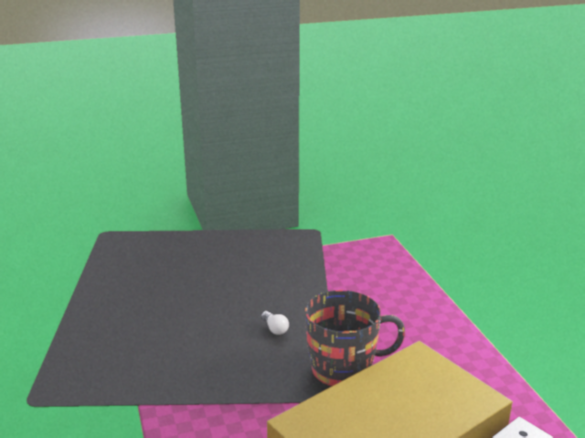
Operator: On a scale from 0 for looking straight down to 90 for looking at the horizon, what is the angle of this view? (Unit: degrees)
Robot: 63
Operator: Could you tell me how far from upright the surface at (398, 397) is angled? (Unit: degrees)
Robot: 90
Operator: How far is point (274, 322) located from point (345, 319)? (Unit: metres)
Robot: 0.105
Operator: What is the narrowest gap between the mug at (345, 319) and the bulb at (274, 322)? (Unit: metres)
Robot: 0.061
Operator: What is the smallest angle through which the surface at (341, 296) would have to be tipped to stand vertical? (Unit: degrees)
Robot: 1
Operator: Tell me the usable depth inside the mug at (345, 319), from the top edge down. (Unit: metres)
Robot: 0.090
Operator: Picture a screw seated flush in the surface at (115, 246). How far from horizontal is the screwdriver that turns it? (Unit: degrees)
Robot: 90
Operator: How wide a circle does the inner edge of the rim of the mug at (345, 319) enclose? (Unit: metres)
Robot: 0.095
